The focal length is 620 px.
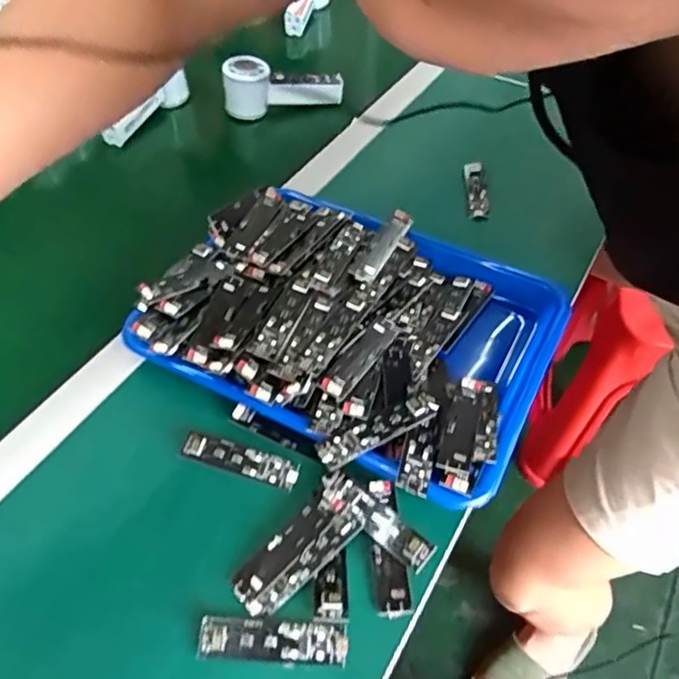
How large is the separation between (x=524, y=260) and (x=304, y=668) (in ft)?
1.44

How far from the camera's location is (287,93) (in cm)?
79.8

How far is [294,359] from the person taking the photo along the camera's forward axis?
476 mm

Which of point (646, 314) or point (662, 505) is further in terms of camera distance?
point (646, 314)

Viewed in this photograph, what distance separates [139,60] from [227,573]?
32.9 centimetres

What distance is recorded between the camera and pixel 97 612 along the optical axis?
42.0cm

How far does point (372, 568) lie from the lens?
0.42 m

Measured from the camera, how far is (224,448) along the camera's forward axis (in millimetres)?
476

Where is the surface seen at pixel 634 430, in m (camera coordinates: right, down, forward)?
(0.292, 0.090, 0.610)

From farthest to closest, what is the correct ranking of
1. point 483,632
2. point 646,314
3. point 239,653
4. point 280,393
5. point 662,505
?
point 483,632 > point 646,314 > point 662,505 > point 280,393 > point 239,653

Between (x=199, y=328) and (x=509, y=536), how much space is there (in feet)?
1.44

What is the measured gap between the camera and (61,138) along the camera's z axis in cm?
35.8

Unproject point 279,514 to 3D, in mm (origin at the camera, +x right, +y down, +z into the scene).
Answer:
(-43, 126, 442)

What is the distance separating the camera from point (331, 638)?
1.278ft

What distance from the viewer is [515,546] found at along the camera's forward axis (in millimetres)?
691

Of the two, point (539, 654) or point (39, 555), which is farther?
point (539, 654)

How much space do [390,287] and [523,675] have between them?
757mm

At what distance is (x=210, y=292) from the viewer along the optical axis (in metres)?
0.54

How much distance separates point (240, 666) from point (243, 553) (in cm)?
7.0

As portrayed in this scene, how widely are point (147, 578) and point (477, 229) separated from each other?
1.511 feet

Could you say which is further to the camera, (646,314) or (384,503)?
(646,314)

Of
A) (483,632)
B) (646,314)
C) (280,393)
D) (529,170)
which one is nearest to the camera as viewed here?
(280,393)

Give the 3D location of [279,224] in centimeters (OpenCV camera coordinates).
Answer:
(-5.8, -11.0, 59.0)
